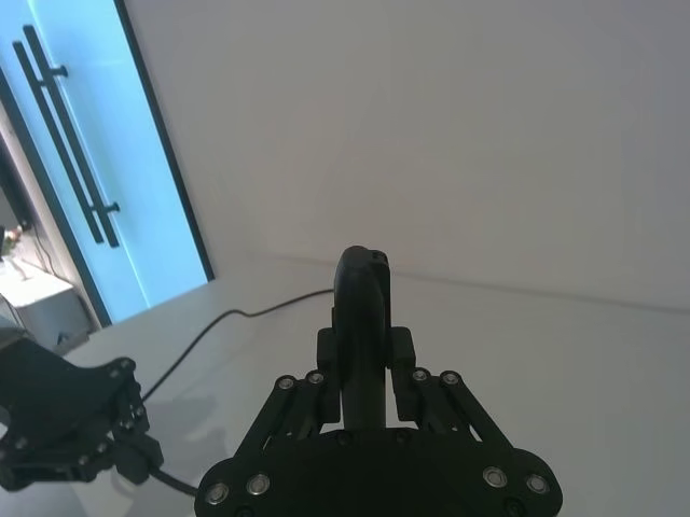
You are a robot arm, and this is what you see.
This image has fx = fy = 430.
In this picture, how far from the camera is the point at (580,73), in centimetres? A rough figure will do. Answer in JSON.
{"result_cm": 42}
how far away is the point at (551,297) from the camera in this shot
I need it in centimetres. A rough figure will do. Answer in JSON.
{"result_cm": 51}
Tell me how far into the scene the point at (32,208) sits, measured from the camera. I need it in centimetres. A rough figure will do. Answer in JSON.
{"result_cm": 198}
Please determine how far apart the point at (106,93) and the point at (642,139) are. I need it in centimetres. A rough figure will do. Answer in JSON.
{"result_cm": 127}
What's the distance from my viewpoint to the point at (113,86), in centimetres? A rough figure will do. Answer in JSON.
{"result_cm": 112}
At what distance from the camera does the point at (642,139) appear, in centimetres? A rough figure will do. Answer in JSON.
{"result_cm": 41}
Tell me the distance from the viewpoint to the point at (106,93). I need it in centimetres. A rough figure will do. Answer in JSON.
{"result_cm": 116}
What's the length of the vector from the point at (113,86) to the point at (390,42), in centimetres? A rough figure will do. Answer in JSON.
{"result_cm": 92}
